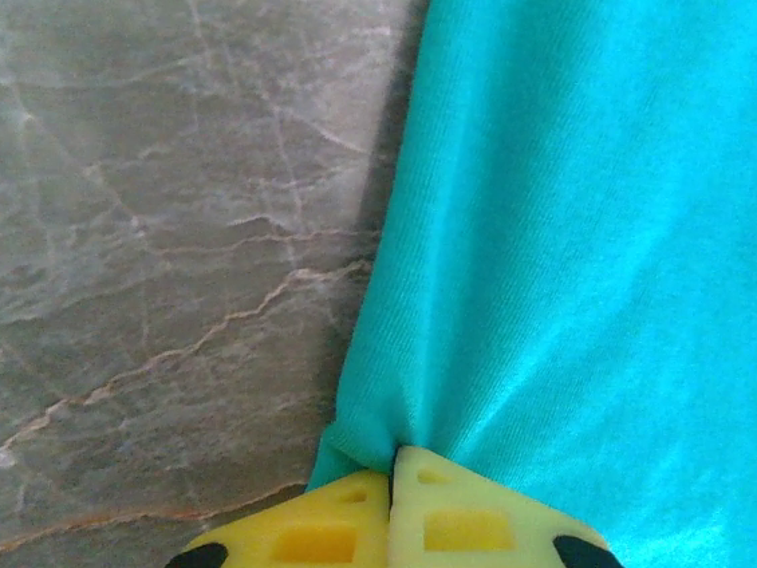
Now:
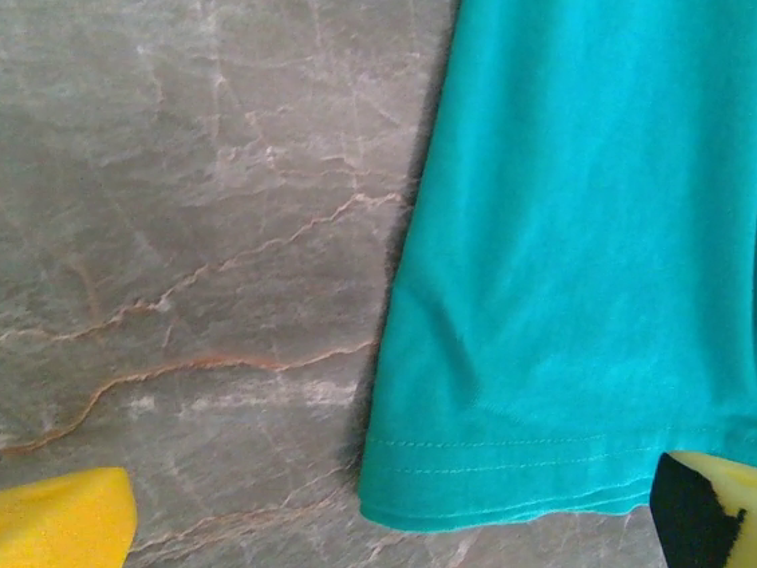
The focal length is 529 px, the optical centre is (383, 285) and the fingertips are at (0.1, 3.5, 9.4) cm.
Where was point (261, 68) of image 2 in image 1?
[99, 89]
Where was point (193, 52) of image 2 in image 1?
out of view
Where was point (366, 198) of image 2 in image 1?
[313, 275]
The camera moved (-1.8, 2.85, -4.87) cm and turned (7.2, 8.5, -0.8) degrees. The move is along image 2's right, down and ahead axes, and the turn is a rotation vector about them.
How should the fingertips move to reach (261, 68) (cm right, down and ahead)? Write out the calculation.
In image 1: (99, 89)
Lens distortion: small
Without the rotation = (99, 89) rotated by (-7.2, -8.5, 0.8) degrees = (5, 142)
Parallax in x = 5 - 261 = -256 px
Pixels from centre = 5 - 383 = -378 px
Depth = (focal length × move right - pixels from centre × move ahead) / parallax = (529 × (-1.8) - (-378) × (-4.87)) / (-256) = (-952.2 - 1840.86) / (-256) = -2793.06 / (-256) = 10.9 cm
Right of the camera = (x - centre x) × depth / focal length = (261 - 383) × 10.9 / 529 = -2.5 cm
Down from the camera = (y - centre y) × depth / focal length = (68 - 285) × 10.9 / 529 = -4.5 cm
From the fingertips = (right, down, depth) - fingertips = (-2.5, -4.5, 10.9) - (0.1, 3.5, 9.4) = (-2.6, -8.0, 1.5) cm
Between the fingers? no
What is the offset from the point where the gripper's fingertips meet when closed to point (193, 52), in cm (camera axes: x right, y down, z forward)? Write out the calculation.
In image 1: out of view, so can't triangulate
Depth by eye ≈ 10.2 cm
Right of the camera = (x - centre x) × depth / focal length = (193 - 383) × 10.2 / 529 = -3.7 cm
Down from the camera = (y - centre y) × depth / focal length = (52 - 285) × 10.2 / 529 = -4.5 cm
From the fingertips = (right, down, depth) - fingertips = (-3.7, -4.5, 10.2) - (0.1, 3.5, 9.4) = (-3.8, -8.0, 0.8) cm
Between the fingers? no
